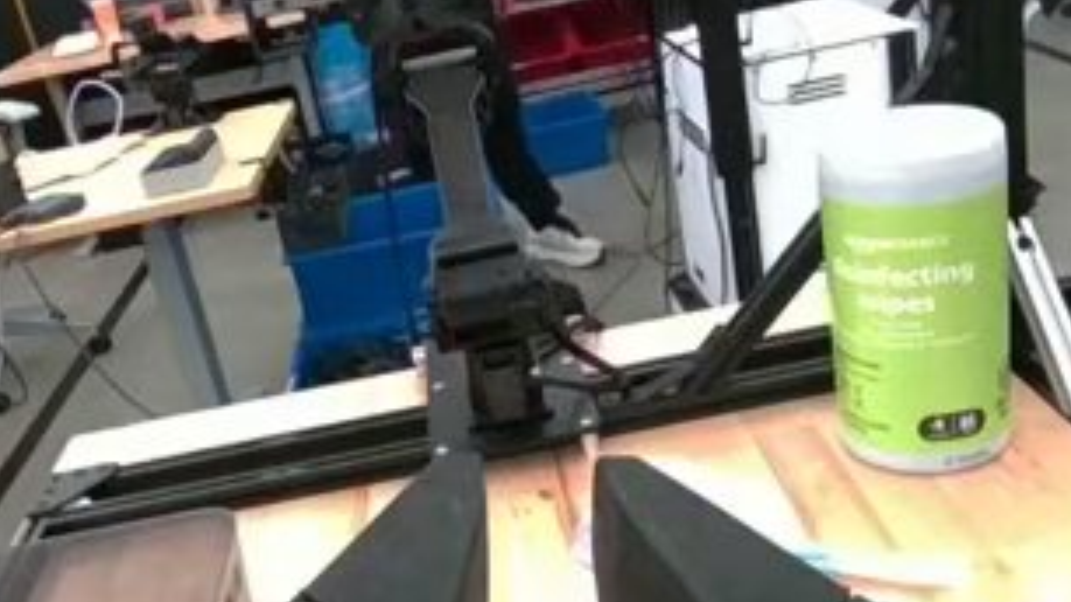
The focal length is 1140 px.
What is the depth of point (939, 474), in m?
0.712
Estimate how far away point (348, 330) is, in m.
2.810
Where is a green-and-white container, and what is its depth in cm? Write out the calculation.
Position in the image: (915, 155)
Edges: (912, 110), (918, 470)
Span in the image = √((918 − 912)² + (470 − 110)²) = 360 px
Actual span ≈ 22.3 cm
Depth = focal length × actual span / span in the image = 1140 × 22.3 / 360 = 70.6 cm
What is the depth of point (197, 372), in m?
2.573
